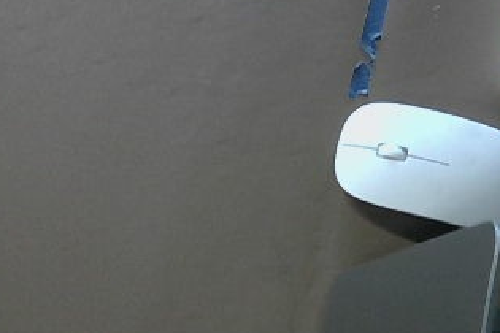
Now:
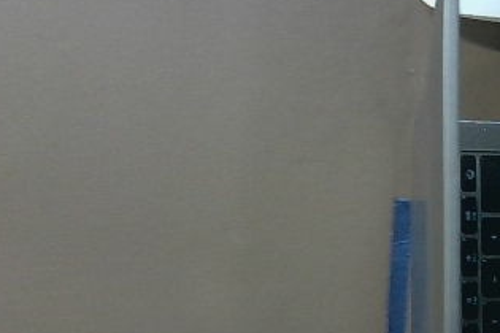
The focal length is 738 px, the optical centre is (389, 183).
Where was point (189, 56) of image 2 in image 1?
[112, 202]
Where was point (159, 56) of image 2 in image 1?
[83, 197]
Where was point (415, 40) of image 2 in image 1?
[326, 217]
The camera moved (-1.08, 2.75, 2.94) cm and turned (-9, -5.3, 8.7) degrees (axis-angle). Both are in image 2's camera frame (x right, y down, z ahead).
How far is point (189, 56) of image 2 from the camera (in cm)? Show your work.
In image 1: (112, 202)
Lens distortion: small
With the camera's turn undone = (112, 202) rotated by (9, 5.3, -8.7) degrees = (184, 123)
Parallax in y = 123 - 56 = 67 px
Pixels from centre = 123 - 183 = -60 px
Depth = (focal length · move down - pixels from centre · move ahead) / parallax = (738 · 2.75 - (-60) · 2.94) / 67 = (2029.5 - (-176.4)) / 67 = 2205.9 / 67 = 32.9 cm
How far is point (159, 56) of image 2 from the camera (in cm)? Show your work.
In image 1: (83, 197)
Lens distortion: small
With the camera's turn undone = (83, 197) rotated by (9, 5.3, -8.7) degrees = (156, 122)
Parallax in y = 122 - 56 = 66 px
Pixels from centre = 122 - 183 = -61 px
Depth = (focal length · move down - pixels from centre · move ahead) / parallax = (738 · 2.75 - (-61) · 2.94) / 66 = (2029.5 - (-179.34)) / 66 = 2208.84 / 66 = 33.5 cm
